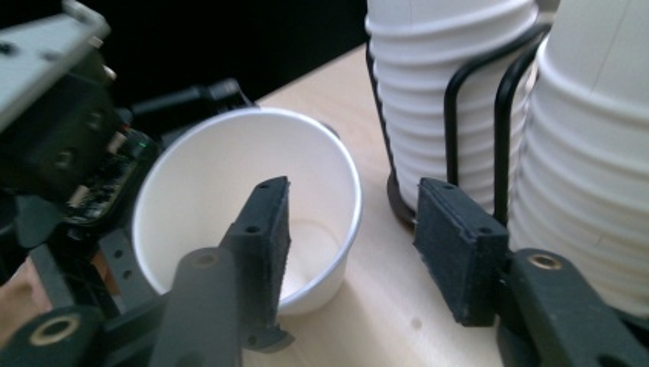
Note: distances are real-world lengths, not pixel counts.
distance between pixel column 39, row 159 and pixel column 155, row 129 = 2.6 inches.
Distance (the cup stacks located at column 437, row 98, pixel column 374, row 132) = 7.3 inches.
